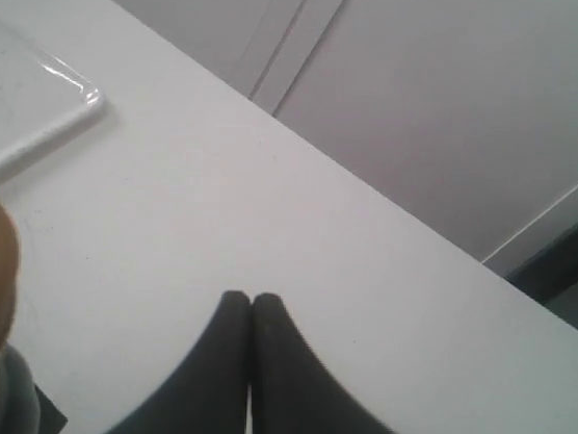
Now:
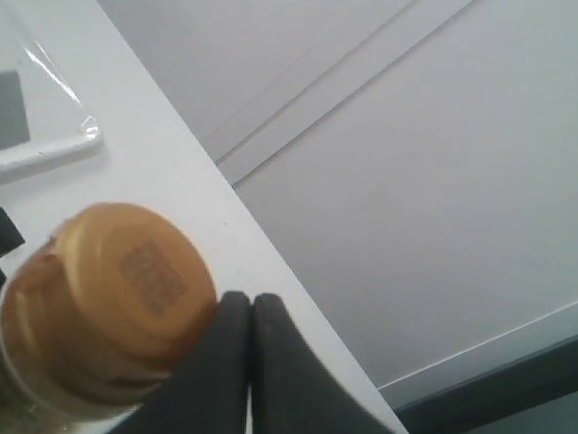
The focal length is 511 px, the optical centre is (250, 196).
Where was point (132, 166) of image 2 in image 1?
[145, 116]
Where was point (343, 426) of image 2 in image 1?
on the gripper
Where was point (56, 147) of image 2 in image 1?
[61, 122]
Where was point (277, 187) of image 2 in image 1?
[318, 93]
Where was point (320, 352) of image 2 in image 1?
[396, 238]
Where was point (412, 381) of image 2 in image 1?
[520, 241]
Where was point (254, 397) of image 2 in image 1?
on the gripper
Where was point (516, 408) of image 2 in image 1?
out of view
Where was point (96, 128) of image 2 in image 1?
[96, 91]
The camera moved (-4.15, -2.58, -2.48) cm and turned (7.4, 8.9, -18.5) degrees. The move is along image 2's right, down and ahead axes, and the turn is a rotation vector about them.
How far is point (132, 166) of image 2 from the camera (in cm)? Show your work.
Same point in image 1: (145, 116)
Lens distortion: small
Corrected for the turn = (145, 116) rotated by (-7.4, -8.9, 18.5) degrees = (84, 137)
Shift in x = 84 - 132 = -48 px
Pixels from centre = 84 - 250 = -166 px
Depth = (focal length × move right - pixels from centre × move ahead) / shift = (511 × (-4.15) - (-166) × (-2.48)) / (-48) = (-2120.65 - 411.68) / (-48) = -2532.33 / (-48) = 52.8 cm
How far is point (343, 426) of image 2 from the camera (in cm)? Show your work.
Same point in image 1: it moves with the camera, so can't triangulate
Depth ≈ 6.8 cm
